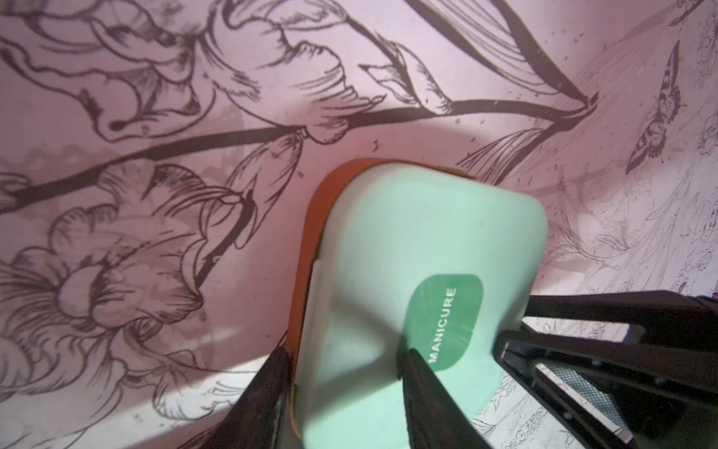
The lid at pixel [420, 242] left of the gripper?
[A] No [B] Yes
A
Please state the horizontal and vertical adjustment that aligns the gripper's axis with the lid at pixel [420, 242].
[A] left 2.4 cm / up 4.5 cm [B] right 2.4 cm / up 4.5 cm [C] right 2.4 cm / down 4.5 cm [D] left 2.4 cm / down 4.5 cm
B
